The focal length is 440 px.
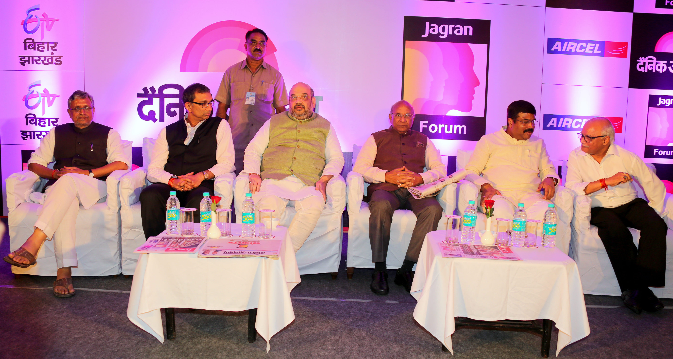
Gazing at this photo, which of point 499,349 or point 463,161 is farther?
point 463,161

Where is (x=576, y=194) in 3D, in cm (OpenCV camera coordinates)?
(166, 10, 302)

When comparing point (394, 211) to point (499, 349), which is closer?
point (499, 349)

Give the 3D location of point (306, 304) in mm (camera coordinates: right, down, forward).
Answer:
(-181, 748, 2605)

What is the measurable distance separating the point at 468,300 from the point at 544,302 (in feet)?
1.06

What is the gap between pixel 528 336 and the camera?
2.24 metres

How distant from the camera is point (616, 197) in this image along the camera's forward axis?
9.93 ft

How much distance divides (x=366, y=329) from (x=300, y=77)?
9.58 ft

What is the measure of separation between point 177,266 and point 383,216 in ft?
4.92

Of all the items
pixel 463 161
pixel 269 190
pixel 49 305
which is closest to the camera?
pixel 49 305

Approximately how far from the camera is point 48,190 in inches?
117

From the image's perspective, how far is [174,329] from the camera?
2127mm

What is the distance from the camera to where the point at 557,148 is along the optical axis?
4.62 metres

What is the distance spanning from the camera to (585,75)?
4539 millimetres

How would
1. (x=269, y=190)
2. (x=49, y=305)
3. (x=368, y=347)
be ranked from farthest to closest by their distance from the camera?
(x=269, y=190)
(x=49, y=305)
(x=368, y=347)

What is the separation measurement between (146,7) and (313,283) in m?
3.34

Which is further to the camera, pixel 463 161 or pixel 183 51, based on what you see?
pixel 183 51

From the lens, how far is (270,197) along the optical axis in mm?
2943

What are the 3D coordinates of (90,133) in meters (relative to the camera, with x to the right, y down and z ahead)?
(-1.88, -0.35, 3.33)

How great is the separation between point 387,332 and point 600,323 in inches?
48.0

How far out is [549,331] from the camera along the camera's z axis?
1.98 metres

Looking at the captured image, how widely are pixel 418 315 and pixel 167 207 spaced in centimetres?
135

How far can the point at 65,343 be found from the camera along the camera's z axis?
2059 mm
